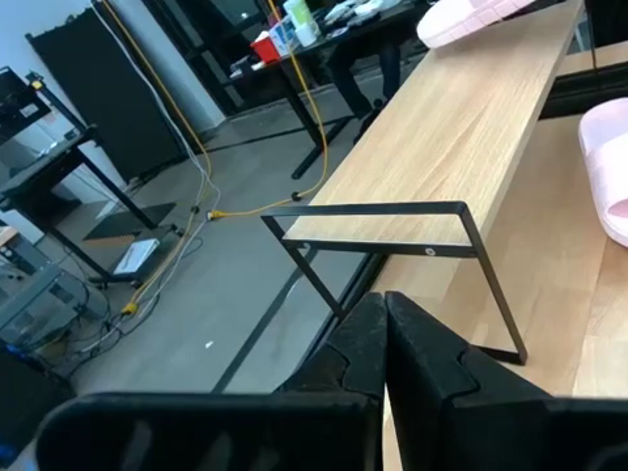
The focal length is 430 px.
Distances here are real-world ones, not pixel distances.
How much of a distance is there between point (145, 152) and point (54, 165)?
6.752ft

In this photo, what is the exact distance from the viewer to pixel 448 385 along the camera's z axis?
0.060m

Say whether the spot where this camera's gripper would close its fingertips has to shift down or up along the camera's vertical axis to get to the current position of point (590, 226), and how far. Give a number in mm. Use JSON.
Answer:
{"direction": "up", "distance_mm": 29}

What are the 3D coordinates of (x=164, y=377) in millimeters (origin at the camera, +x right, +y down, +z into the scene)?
(-746, 712, 2168)

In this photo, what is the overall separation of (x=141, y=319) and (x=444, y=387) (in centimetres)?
297.1

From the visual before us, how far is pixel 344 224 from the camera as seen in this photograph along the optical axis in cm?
37.2

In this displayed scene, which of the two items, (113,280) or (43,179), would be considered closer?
(43,179)

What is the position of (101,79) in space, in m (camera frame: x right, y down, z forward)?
(-2.188, -1.618, 4.540)

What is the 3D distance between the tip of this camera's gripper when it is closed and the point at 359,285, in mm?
406

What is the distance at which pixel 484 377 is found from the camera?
2.40 inches

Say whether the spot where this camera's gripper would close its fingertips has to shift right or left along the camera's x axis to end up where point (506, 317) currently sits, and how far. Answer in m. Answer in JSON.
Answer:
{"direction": "right", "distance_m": 0.131}

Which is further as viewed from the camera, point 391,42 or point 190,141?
point 190,141

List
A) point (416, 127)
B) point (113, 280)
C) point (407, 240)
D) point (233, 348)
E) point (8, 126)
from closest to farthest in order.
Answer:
point (407, 240) < point (416, 127) < point (233, 348) < point (8, 126) < point (113, 280)

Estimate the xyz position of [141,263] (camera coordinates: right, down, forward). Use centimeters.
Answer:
(-121.6, 20.1, 310.2)

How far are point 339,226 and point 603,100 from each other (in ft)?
1.429

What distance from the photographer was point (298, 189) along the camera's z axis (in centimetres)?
300.9

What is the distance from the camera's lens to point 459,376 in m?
0.062

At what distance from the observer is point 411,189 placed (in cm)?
36.1

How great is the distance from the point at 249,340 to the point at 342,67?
187.7cm

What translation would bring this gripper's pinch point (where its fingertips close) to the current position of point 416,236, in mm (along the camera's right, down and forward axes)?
(58, -20, 201)

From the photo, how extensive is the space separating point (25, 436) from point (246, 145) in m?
2.989

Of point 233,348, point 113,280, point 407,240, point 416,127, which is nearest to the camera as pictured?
point 407,240

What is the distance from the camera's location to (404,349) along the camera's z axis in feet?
0.255

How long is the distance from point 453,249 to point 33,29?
18.983ft

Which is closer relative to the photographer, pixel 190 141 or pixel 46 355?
pixel 46 355

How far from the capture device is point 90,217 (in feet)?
16.197

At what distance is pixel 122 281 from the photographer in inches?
125.64
